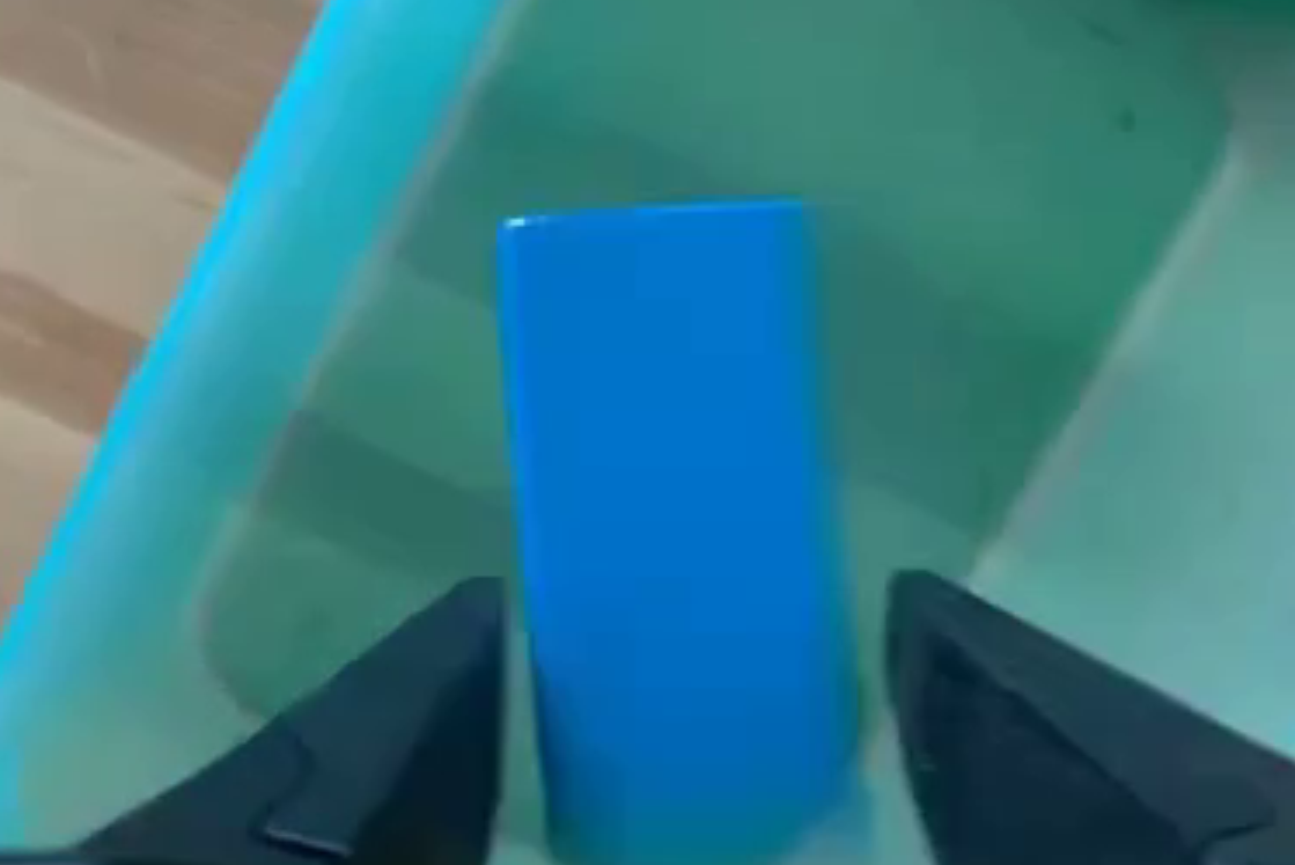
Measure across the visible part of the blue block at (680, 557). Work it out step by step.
True span ≈ 2.8 cm
Endpoints: (522, 573), (837, 542)
Span in the image = sqrt((837 - 522)^2 + (573 - 542)^2) = 317 px
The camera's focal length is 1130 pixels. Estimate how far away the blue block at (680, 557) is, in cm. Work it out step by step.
Distance = focal length * true span / span in the image = 1130 * 2.8 / 317 = 10.0 cm
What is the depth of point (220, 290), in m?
0.112
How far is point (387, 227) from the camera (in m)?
0.173
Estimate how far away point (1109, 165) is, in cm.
18.0
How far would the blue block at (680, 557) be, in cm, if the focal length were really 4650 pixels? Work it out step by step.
Distance = focal length * true span / span in the image = 4650 * 2.8 / 317 = 41.1 cm
